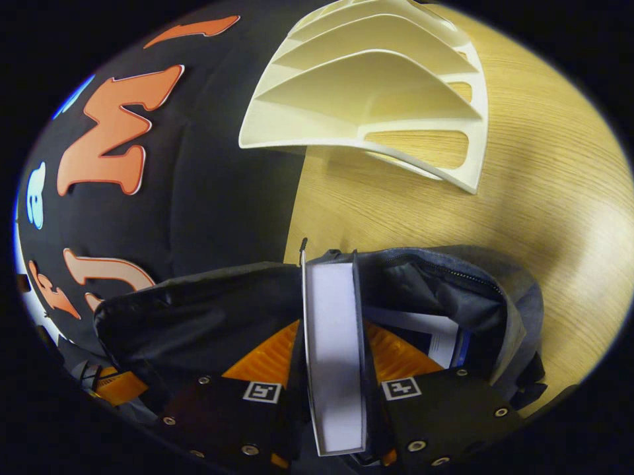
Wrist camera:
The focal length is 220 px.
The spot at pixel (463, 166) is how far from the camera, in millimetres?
Roughly 154 mm.
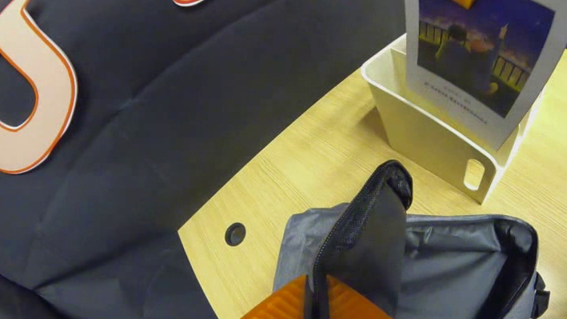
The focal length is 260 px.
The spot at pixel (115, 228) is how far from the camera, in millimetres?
Roughly 482 mm.
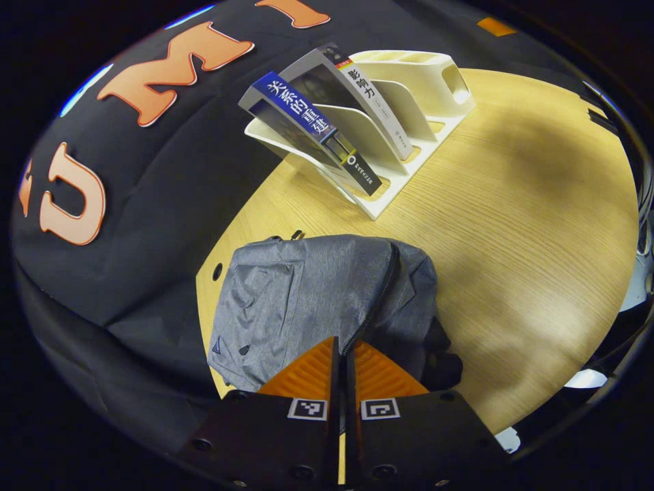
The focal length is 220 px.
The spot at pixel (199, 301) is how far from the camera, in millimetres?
Roughly 578 mm.
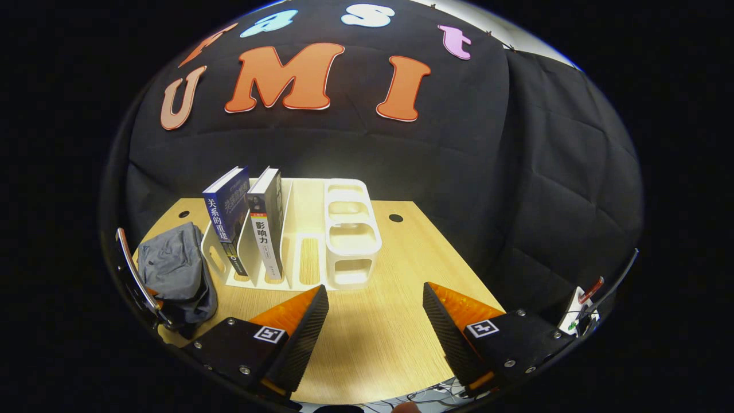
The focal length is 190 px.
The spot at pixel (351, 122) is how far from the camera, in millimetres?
Roughly 536 mm.
